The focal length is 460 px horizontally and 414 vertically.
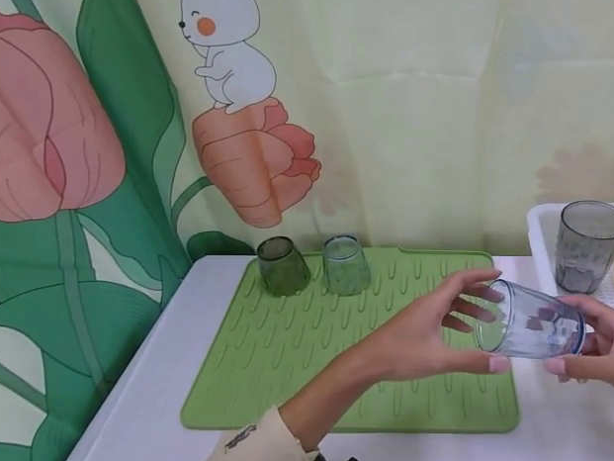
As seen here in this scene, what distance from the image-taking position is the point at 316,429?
40.4cm

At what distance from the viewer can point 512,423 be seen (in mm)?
510

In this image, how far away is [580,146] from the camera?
0.62 metres

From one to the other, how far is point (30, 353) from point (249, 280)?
0.942 ft

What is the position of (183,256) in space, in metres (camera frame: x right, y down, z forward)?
(-0.206, 0.047, 0.860)

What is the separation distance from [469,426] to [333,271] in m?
0.32

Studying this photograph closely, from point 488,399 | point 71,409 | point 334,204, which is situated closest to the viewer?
point 488,399

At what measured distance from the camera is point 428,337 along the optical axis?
0.39 metres

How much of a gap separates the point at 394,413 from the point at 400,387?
3.6 cm

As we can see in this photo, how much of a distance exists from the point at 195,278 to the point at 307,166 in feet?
0.91

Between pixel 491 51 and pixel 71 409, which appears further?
pixel 71 409

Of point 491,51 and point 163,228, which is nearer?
point 491,51

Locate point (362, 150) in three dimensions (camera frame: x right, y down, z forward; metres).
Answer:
(0.082, -0.133, 0.683)

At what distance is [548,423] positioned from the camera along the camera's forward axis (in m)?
0.50

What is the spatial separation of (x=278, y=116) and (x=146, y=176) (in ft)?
0.82

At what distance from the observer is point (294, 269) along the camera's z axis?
0.74m

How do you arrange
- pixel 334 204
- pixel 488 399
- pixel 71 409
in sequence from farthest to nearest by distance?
pixel 334 204 → pixel 71 409 → pixel 488 399

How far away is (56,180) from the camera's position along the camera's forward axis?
649 millimetres

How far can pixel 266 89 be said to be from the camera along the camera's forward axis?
2.204ft

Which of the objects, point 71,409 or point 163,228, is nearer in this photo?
point 71,409

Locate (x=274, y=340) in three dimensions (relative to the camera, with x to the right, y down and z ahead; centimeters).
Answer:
(-4.1, 16.7, 67.9)

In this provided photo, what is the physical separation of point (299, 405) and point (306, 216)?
1.525ft

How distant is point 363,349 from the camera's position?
409 mm
